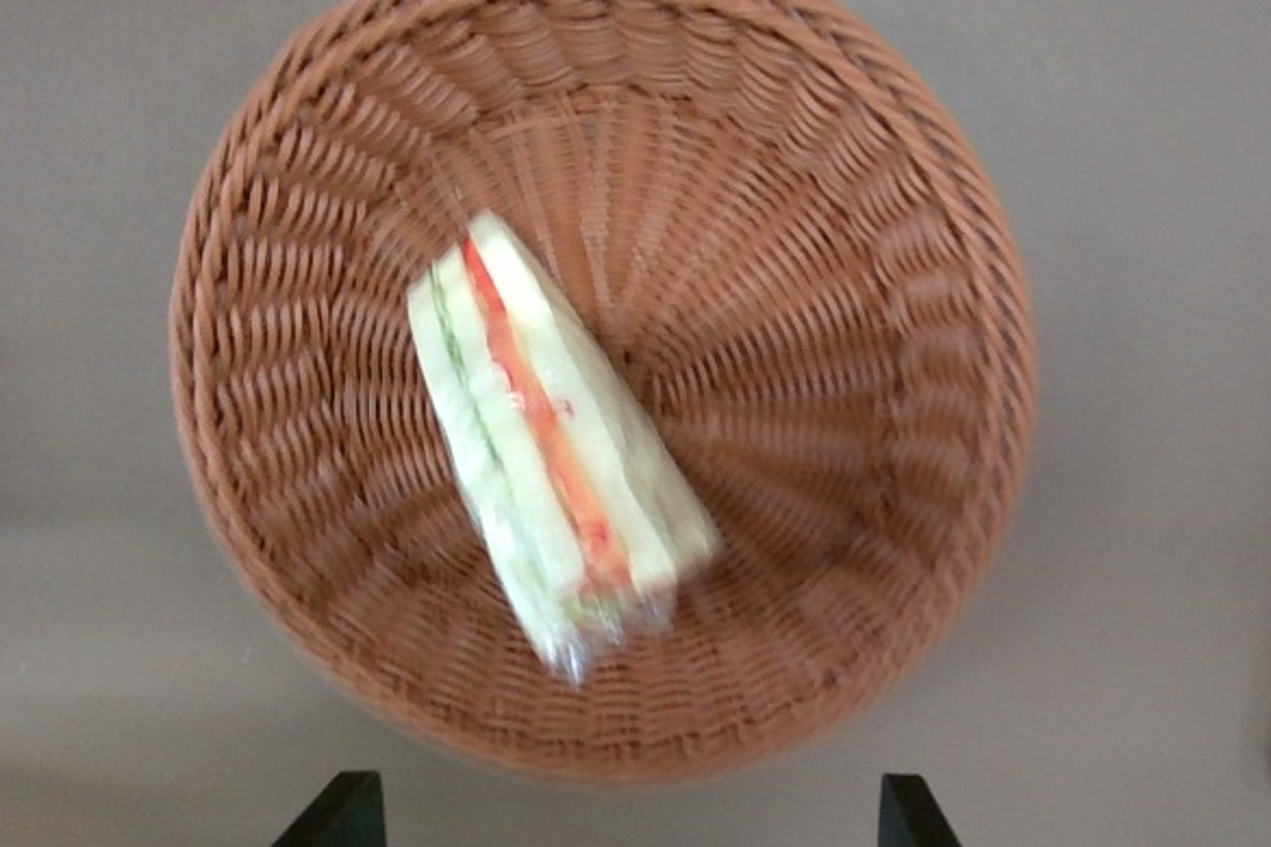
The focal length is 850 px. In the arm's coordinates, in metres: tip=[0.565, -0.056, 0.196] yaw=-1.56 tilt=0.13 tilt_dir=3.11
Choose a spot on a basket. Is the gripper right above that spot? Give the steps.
Basket: pixel (765, 216)
Where the gripper would land: (657, 620)
Offset right in the picture ≈ 0.036 m
Offset up in the picture ≈ 0.112 m
Picture right, in the arm's axes = (cos(yaw), sin(yaw)) = (cos(-1.56), sin(-1.56)) = (0.011, -1.000)
Picture up, in the arm's axes = (-sin(yaw), cos(yaw)) = (1.000, 0.011)
Move = offset right · picture right + offset up · picture up = 0.036 · (0.011, -1.000) + 0.112 · (1.000, 0.011) = (0.112, -0.035) m
New position = tip + move = (0.565, -0.056) + (0.112, -0.035) = (0.677, -0.091) m
Distance to move = √(0.112² + (-0.035)²) = 0.117 m
Lined up (within 0.02 m)? 0.117 ≥ 0.02, so no
